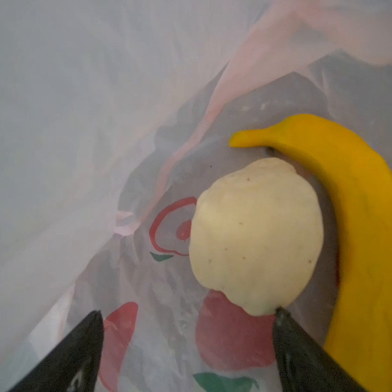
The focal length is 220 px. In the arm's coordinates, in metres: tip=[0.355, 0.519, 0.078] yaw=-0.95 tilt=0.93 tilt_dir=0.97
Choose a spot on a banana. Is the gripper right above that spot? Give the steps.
Banana: pixel (364, 238)
Going straight down, the gripper lands at: (223, 310)
Gap right in the picture ≈ 0.080 m
Gap up in the picture ≈ 0.033 m
Picture right, in the arm's axes = (cos(yaw), sin(yaw)) = (cos(-0.95), sin(-0.95)) = (0.582, -0.813)
Picture up, in the arm's axes = (-sin(yaw), cos(yaw)) = (0.813, 0.582)
Move = gap right * picture right + gap up * picture up = 0.080 * (0.582, -0.813) + 0.033 * (0.813, 0.582) = (0.073, -0.046) m
New position = tip + move = (0.355, 0.519) + (0.073, -0.046) = (0.428, 0.473) m
Distance to move = sqrt(0.073^2 + (-0.046)^2) = 0.086 m
Lined up (within 0.02 m)? 0.086 >= 0.02, so no
